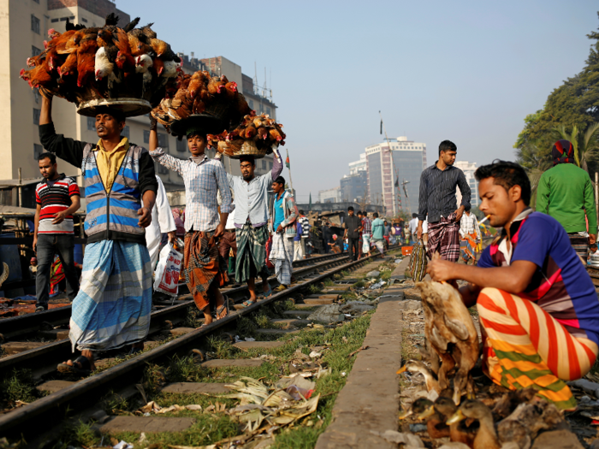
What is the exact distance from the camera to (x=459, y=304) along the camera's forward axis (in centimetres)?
251

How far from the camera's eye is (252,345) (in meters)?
4.89

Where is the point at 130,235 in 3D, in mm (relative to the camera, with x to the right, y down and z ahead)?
(-1455, 96, 4070)

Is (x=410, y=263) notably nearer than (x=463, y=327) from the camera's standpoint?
No

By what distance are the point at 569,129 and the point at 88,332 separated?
4734 cm

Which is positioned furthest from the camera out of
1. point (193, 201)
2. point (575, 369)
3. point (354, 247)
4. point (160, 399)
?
point (354, 247)

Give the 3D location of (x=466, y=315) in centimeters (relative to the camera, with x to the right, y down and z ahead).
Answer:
(88, 48, 249)

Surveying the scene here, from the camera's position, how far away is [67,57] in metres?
3.86

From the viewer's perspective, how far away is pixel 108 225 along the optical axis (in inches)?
158

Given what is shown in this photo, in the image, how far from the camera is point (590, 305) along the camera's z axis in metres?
2.52

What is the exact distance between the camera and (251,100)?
69.1 m

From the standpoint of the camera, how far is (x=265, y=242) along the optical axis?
7.11 metres

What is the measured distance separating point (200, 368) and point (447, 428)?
2.36 meters

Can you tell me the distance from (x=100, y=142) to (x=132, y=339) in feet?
5.79

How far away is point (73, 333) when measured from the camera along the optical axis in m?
3.78

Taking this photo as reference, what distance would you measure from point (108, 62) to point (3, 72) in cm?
3756

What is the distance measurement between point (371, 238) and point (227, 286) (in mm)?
13054

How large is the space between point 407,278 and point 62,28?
3851cm

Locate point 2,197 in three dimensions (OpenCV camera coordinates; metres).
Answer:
(-12.16, -1.09, 19.34)

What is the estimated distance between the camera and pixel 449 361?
264cm

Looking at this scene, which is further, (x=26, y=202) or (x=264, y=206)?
(x=26, y=202)

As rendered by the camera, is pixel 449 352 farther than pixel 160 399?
No

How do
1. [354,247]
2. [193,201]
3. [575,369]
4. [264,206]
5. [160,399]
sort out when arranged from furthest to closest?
[354,247], [264,206], [193,201], [160,399], [575,369]
